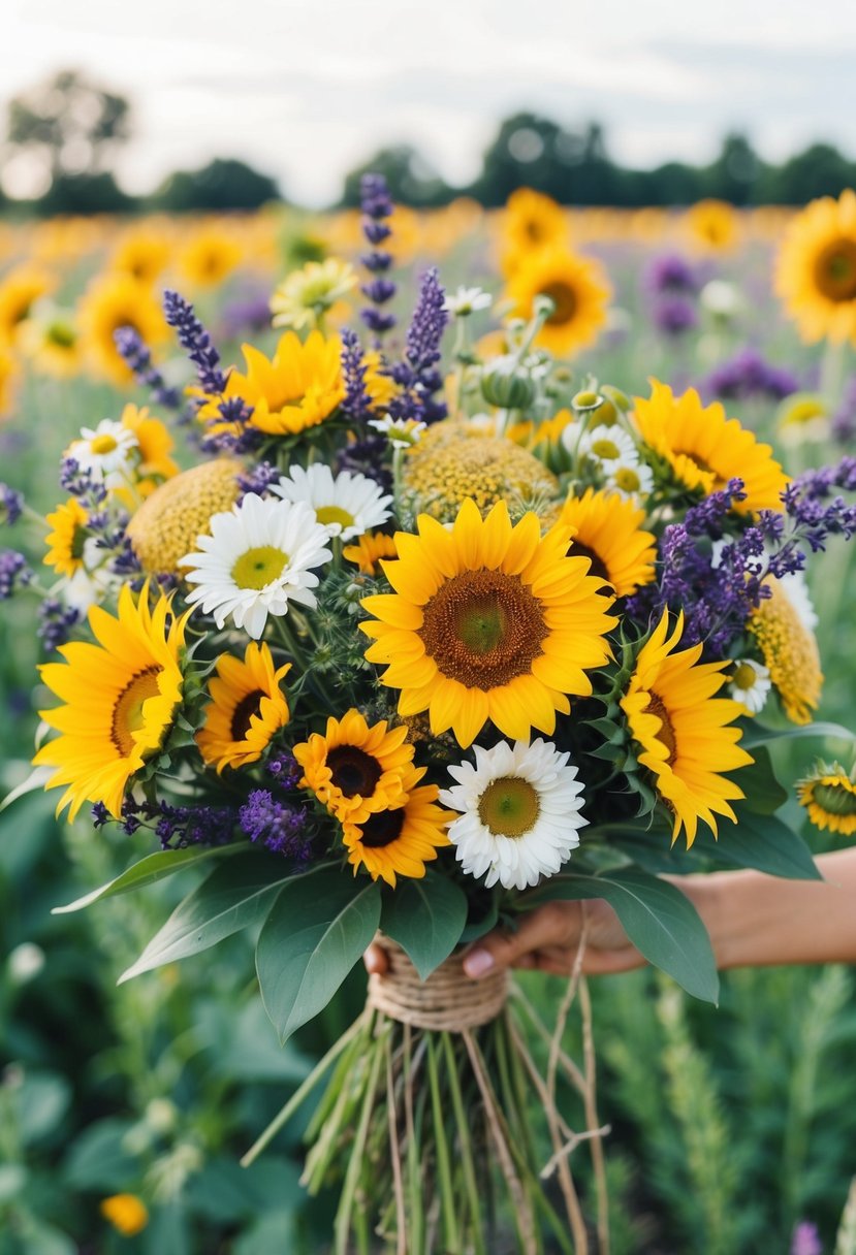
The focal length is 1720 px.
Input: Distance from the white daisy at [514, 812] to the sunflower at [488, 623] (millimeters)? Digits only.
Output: 87
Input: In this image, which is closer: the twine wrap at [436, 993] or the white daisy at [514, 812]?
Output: white daisy
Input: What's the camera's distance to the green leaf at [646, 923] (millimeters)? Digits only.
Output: 810
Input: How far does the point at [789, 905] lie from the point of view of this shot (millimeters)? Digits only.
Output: 1006
